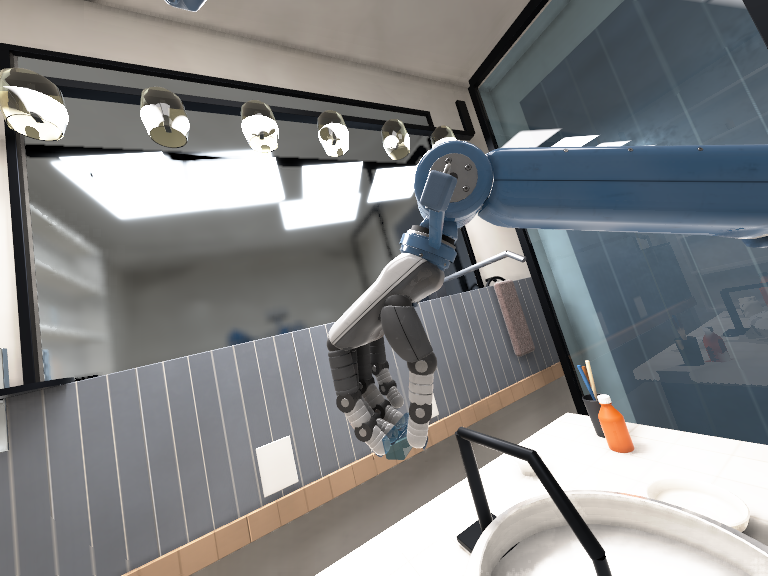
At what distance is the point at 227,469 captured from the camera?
0.798 meters

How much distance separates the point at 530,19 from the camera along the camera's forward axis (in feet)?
3.845

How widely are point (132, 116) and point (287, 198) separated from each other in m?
0.573

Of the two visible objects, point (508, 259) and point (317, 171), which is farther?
point (508, 259)

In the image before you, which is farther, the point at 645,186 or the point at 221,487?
the point at 221,487

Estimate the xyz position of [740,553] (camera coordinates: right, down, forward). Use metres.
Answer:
(0.508, 0.378, 0.394)

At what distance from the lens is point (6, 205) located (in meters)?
0.807

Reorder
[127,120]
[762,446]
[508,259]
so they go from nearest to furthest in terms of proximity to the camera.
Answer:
[762,446], [127,120], [508,259]

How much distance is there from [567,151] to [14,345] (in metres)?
1.303

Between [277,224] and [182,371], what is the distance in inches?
23.87

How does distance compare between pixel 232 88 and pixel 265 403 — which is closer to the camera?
pixel 265 403

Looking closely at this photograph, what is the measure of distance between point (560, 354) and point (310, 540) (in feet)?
4.065

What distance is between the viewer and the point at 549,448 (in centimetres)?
83.4

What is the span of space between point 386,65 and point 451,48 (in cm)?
38.5

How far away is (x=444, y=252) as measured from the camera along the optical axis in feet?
0.959

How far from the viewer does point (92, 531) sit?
2.179 feet

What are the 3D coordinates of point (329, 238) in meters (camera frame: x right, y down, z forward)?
(-0.235, -0.213, 1.193)

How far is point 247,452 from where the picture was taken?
827mm

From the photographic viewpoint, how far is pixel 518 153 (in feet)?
0.879

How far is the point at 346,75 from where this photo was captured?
1469 millimetres

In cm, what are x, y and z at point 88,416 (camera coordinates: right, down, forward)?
(-75.5, 32.8, 70.6)

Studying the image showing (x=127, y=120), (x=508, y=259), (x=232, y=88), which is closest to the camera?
(x=127, y=120)

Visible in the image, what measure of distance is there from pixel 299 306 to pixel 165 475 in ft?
1.973
